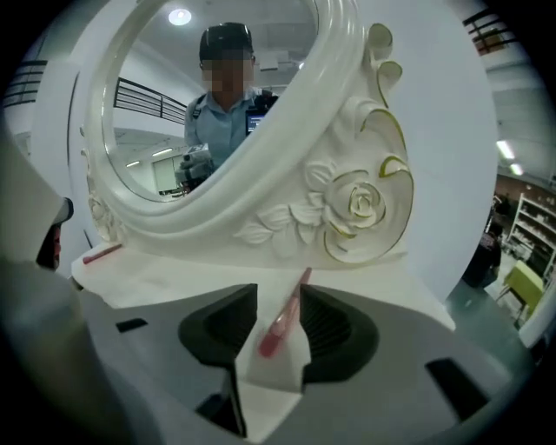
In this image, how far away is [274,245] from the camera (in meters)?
0.16

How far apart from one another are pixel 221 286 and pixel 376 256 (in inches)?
8.26

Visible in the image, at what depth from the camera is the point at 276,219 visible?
0.14 m

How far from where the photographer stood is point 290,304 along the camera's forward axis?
0.12 metres

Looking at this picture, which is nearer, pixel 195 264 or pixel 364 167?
pixel 364 167

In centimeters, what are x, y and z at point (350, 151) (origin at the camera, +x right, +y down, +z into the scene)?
(7.2, -6.9, 11.1)

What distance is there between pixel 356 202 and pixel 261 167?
10.4cm

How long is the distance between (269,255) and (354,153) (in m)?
0.15

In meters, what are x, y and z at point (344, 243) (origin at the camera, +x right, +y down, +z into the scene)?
(0.080, 0.027, 0.146)

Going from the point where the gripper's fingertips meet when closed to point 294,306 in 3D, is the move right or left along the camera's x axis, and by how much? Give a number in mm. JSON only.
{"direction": "right", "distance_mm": 24}

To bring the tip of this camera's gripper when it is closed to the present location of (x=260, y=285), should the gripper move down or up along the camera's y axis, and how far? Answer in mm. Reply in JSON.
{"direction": "down", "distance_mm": 25}

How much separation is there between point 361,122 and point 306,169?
7.6cm

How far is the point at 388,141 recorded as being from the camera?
101 millimetres

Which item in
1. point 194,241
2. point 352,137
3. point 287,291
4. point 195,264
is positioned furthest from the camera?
point 195,264

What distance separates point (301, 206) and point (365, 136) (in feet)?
0.32

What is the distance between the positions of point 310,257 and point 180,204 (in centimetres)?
17.4

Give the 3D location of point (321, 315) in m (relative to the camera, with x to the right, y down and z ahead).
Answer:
(0.027, 0.058, 0.068)

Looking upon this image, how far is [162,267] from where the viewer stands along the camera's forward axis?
0.17 m

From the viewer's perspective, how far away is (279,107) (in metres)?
0.10

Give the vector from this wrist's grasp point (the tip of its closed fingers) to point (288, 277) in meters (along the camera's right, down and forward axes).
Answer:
(0.021, 0.018, 0.051)

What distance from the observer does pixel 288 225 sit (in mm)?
146

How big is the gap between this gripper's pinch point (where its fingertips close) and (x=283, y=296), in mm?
43

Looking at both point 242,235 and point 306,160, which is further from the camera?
point 242,235

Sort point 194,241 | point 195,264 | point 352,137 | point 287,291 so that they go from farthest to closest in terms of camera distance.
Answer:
point 195,264, point 194,241, point 287,291, point 352,137

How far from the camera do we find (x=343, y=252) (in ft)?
0.50

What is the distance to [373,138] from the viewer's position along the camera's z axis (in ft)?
0.34

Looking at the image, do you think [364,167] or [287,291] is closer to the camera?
[364,167]
